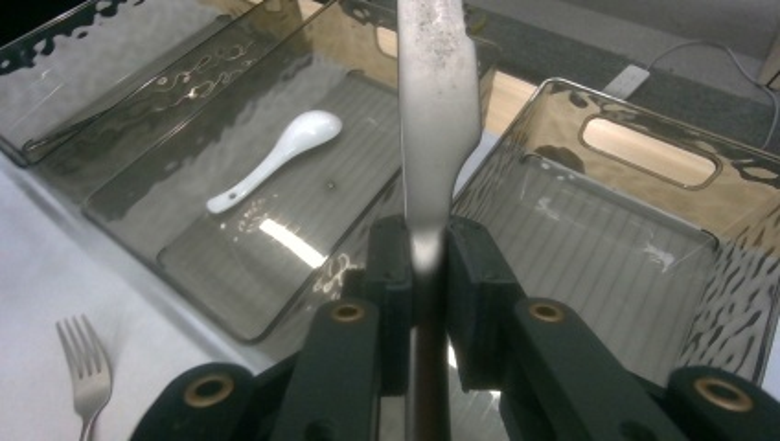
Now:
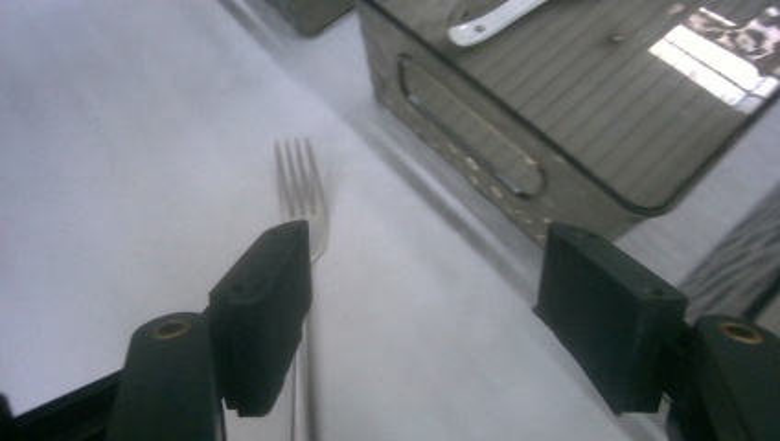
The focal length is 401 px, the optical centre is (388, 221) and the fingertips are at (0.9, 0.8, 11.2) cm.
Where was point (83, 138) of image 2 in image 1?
out of view
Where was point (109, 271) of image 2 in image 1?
out of view
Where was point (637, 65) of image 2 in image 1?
[346, 202]
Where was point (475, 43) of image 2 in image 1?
[228, 208]
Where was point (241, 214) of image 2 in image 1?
[37, 386]
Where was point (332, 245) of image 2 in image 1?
[115, 395]
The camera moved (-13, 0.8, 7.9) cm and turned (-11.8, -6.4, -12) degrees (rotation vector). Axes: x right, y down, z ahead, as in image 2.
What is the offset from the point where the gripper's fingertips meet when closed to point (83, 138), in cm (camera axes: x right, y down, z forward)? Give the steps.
In image 1: out of view, so can't triangulate
Estimated depth ≈ 24.6 cm
Right of the camera ≈ -18.9 cm
Down from the camera ≈ -5.2 cm
Offset = (right, down, depth) - fingertips = (-18.9, -5.2, 24.6) - (0.9, 0.8, 11.2) = (-19.8, -6.0, 13.4) cm
Between the fingers? no
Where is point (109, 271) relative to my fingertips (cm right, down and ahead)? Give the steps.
In image 1: out of view, so can't triangulate
Estimated depth ≈ 21.4 cm
Right of the camera ≈ -15.1 cm
Down from the camera ≈ 2.7 cm
Offset = (right, down, depth) - fingertips = (-15.1, 2.7, 21.4) - (0.9, 0.8, 11.2) = (-16.0, 1.9, 10.2) cm
Between the fingers? no
